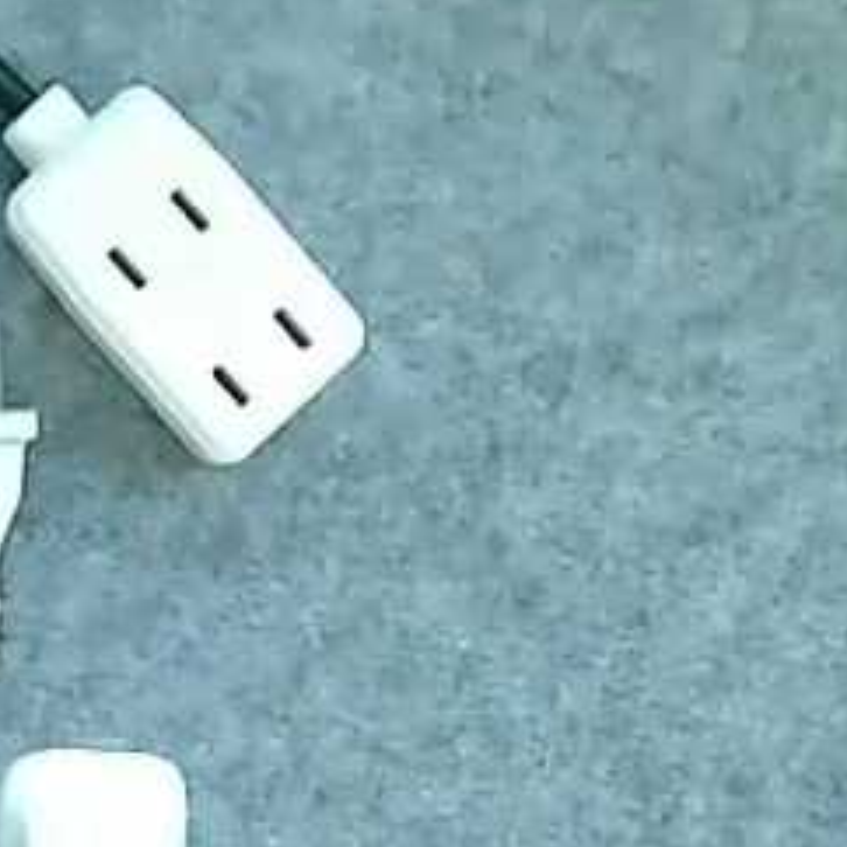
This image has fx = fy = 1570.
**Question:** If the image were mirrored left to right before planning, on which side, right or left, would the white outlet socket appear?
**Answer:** right

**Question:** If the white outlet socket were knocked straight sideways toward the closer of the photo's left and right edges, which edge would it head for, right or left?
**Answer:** left

